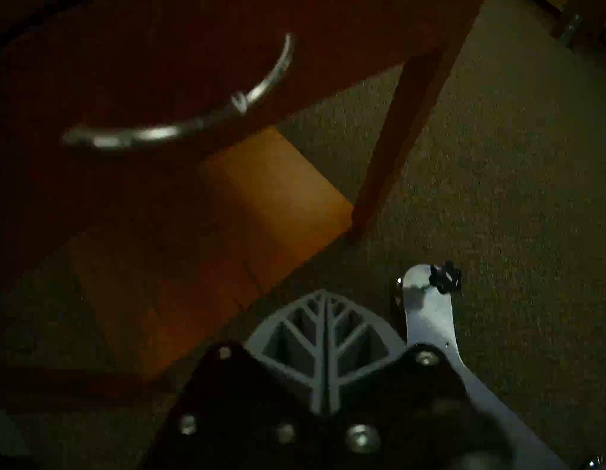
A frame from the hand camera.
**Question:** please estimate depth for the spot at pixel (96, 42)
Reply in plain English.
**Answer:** Seen from the camera, the spot at pixel (96, 42) lies at a depth of 8.0cm.

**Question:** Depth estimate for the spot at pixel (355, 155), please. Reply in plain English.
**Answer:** The distance from the camera to the spot at pixel (355, 155) is 80.4cm.

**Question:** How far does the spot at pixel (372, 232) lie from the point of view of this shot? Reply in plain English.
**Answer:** The spot at pixel (372, 232) appears at a camera distance of 69.8cm.

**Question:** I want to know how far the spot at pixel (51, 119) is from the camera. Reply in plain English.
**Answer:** The spot at pixel (51, 119) has a depth from the camera of 8.8cm.

